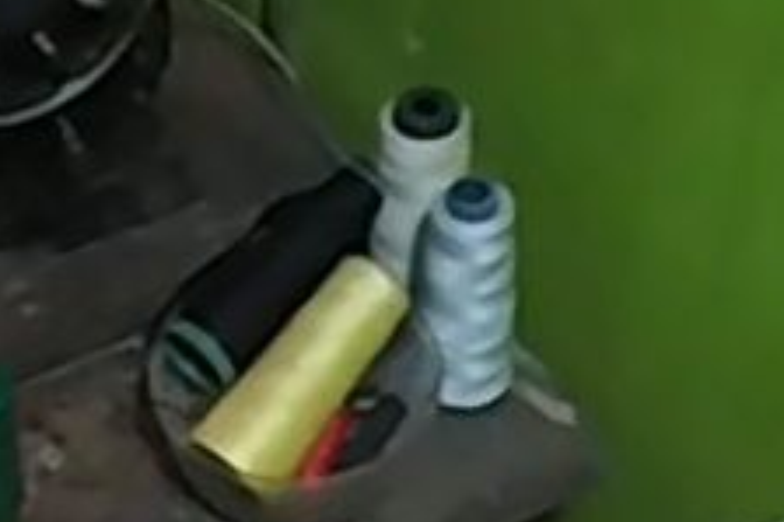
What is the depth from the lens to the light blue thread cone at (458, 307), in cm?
89.8
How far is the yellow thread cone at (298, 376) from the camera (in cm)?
86.5
